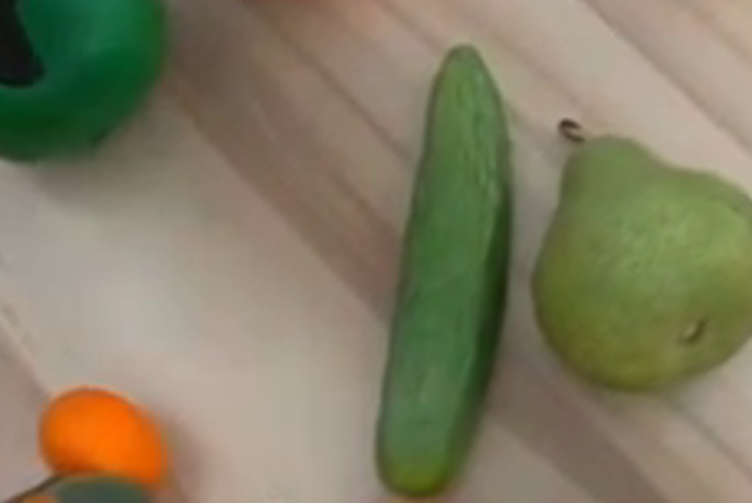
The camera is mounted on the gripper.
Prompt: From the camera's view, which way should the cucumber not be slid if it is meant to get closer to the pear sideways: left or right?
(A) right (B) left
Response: (B) left

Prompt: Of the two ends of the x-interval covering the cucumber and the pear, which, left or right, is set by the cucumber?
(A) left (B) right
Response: (A) left

